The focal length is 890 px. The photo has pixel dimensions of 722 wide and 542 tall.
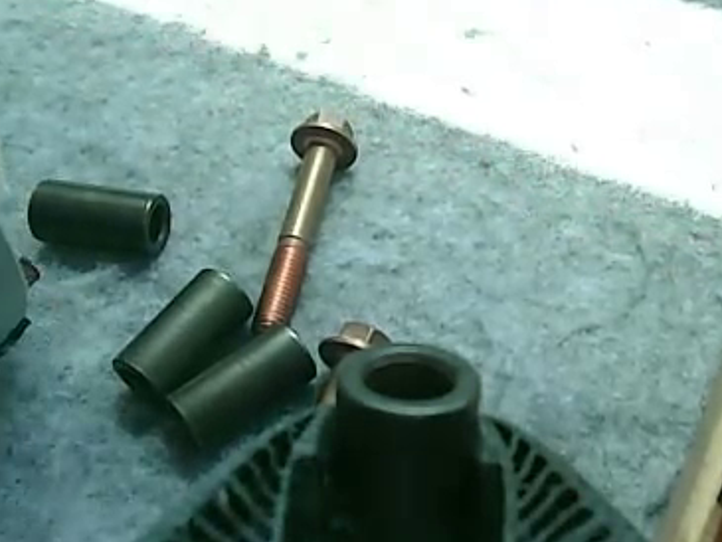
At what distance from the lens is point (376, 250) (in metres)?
0.26

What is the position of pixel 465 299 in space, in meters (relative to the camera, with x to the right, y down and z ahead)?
(0.030, 0.008, 0.252)

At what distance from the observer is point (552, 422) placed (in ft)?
0.75

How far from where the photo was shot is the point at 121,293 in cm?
25.7

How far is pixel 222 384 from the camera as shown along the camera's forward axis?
0.22m

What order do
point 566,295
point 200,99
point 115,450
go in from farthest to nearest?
1. point 200,99
2. point 566,295
3. point 115,450

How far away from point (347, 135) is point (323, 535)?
173mm

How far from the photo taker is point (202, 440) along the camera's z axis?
21.8 cm

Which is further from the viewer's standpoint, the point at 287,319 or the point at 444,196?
the point at 444,196

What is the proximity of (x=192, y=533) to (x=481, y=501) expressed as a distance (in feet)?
0.12

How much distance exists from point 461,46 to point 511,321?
12.0cm

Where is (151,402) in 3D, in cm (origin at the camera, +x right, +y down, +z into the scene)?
(-5.3, 3.4, 23.5)

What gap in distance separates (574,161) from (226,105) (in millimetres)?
116

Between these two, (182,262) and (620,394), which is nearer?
(620,394)

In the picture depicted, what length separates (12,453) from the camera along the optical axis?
8.99 inches

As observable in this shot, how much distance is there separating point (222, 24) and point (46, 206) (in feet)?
0.35

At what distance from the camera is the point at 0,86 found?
1.015 feet

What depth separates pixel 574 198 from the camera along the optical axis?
273 mm

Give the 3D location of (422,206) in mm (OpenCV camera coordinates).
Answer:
(19, -20, 273)

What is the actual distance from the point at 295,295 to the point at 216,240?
3.4 cm

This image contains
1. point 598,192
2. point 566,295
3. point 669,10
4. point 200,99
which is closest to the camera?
point 566,295

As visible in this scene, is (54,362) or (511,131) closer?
(54,362)

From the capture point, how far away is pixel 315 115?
0.906 feet
